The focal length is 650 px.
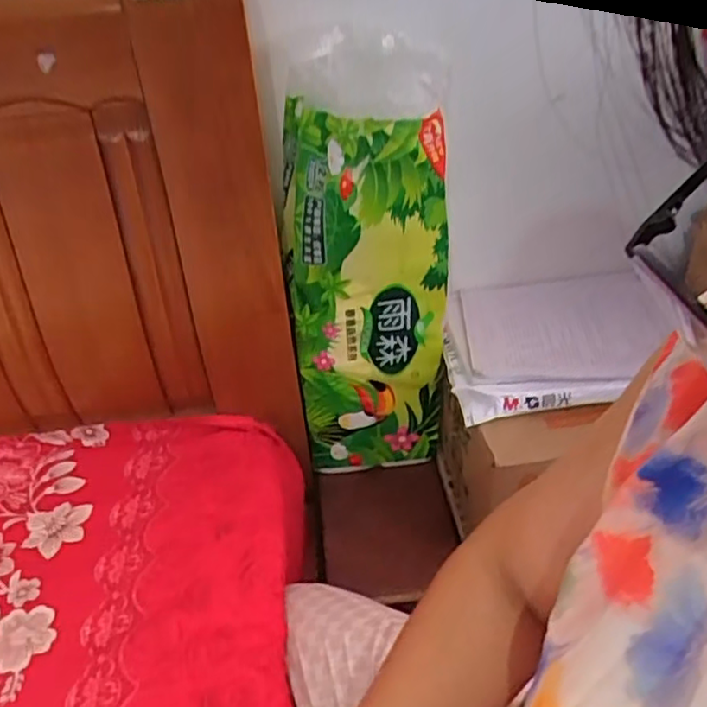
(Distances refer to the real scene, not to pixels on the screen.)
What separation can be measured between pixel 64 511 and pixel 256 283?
0.376 meters

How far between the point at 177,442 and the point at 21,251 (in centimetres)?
31.0

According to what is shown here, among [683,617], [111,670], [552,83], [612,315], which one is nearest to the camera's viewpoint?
[683,617]

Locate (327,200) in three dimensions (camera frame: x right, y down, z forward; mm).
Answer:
(-29, -167, 715)

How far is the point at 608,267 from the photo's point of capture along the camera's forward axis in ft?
3.123

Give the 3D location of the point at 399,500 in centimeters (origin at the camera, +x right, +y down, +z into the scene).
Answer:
(6.9, 22.0, 97.8)

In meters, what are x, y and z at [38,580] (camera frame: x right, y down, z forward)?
(-0.359, 0.259, 0.746)

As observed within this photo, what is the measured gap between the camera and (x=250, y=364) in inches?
33.78

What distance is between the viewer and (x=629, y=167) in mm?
896

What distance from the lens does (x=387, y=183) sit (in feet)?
2.317

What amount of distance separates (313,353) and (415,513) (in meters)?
0.288

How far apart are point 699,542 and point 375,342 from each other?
0.613m

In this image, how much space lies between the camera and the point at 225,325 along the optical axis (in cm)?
80.7

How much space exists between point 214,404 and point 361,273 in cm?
29.9

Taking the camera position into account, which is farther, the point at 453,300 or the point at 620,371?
the point at 453,300

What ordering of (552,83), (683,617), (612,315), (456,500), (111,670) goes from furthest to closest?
(456,500), (612,315), (552,83), (111,670), (683,617)

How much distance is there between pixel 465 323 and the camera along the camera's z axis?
0.869 meters

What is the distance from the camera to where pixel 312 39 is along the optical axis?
71.4 cm

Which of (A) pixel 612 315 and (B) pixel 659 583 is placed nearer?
(B) pixel 659 583

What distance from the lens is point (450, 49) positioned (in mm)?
674

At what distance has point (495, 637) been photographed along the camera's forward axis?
431 mm

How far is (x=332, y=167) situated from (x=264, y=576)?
45.8 centimetres
